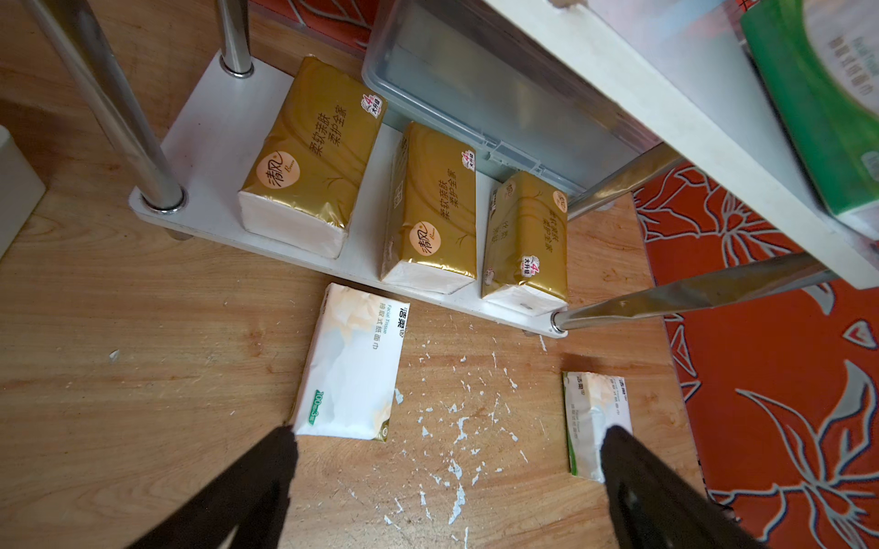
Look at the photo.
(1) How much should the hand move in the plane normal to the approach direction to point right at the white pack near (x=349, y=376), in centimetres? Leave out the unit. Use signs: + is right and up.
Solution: (-9.2, -13.6)
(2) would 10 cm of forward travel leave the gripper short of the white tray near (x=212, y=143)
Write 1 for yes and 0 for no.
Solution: 1
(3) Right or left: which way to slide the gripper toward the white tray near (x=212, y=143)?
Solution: left
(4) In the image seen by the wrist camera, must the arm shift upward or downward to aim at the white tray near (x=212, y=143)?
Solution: up
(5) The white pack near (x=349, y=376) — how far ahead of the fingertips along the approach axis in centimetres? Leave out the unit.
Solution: 15.8
